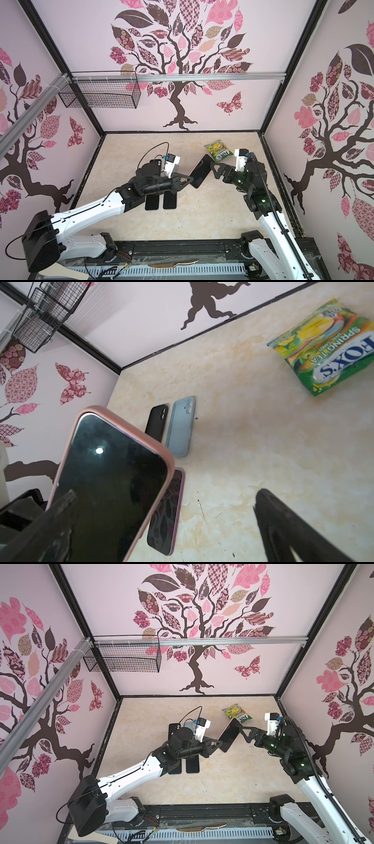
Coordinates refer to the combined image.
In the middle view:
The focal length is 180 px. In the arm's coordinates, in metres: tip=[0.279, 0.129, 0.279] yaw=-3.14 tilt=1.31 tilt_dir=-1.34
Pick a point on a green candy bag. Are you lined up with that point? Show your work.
Green candy bag: pixel (343, 349)
Going straight down, the gripper lands at: (293, 547)
Error right in the image ≈ 0.179 m
Error up in the image ≈ 0.216 m
Image right, in the arm's axes = (cos(yaw), sin(yaw)) = (cos(-3.14), sin(-3.14)) = (-1.000, -0.002)
Image up, in the arm's axes = (-sin(yaw), cos(yaw)) = (0.002, -1.000)
Move = error right * image right + error up * image up = 0.179 * (-1.000, -0.002) + 0.216 * (0.002, -1.000) = (-0.179, -0.216) m
New position = tip + move = (0.279, 0.129) + (-0.179, -0.216) = (0.100, -0.087) m
Distance to move = sqrt((-0.179)^2 + (-0.216)^2) = 0.281 m
Lined up (within 0.02 m)? 0.281 >= 0.02, so no
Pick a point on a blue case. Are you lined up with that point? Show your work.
Blue case: pixel (181, 425)
Going straight down, the gripper lands at: (293, 547)
Error right in the image ≈ -0.160 m
Error up in the image ≈ 0.253 m
Image right, in the arm's axes = (cos(yaw), sin(yaw)) = (cos(-3.14), sin(-3.14)) = (-1.000, -0.002)
Image up, in the arm's axes = (-sin(yaw), cos(yaw)) = (0.002, -1.000)
Move = error right * image right + error up * image up = -0.160 * (-1.000, -0.002) + 0.253 * (0.002, -1.000) = (0.161, -0.253) m
New position = tip + move = (0.279, 0.129) + (0.161, -0.253) = (0.440, -0.124) m
Distance to move = sqrt(0.161^2 + (-0.253)^2) = 0.300 m
Lined up (within 0.02 m)? 0.300 >= 0.02, so no
